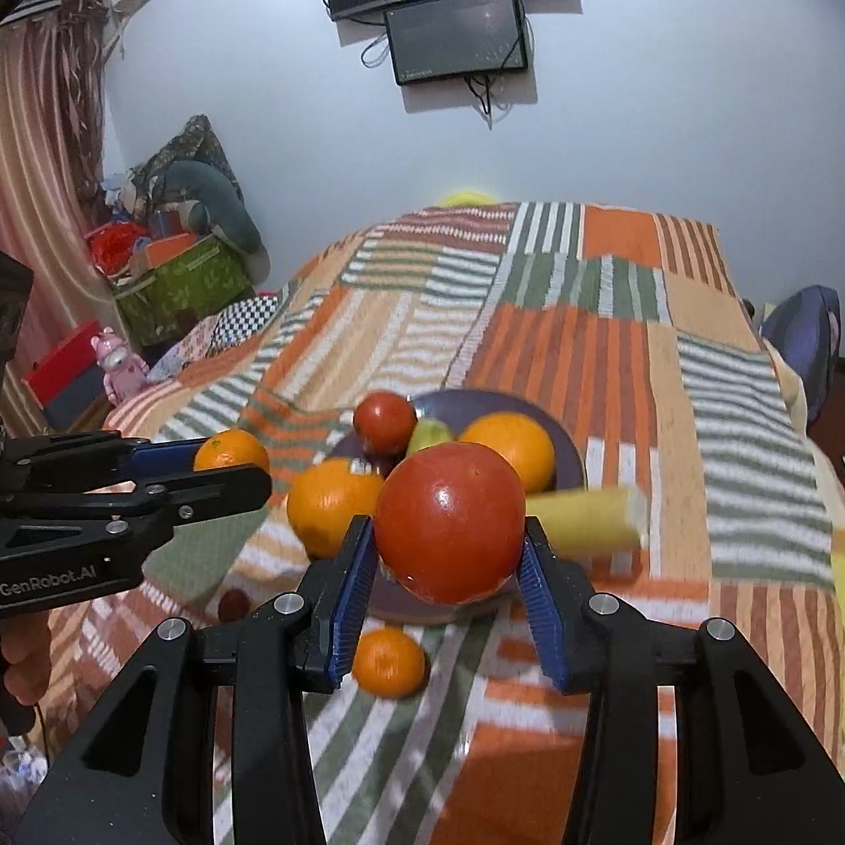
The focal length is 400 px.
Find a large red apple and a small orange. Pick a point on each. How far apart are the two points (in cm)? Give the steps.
Large red apple: pixel (451, 524), depth ≈ 10.0 cm
Small orange: pixel (387, 662), depth ≈ 16.5 cm
Difference across the image ≈ 8.9 cm
Depth difference = 16.5 - 10.0 = 6.5 cm
Total distance = √(difference across the image² + depth difference²) = √(8.9² + 6.5²) = 11.0 cm
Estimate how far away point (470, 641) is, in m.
0.192
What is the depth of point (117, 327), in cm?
124.9
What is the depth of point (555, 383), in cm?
33.9
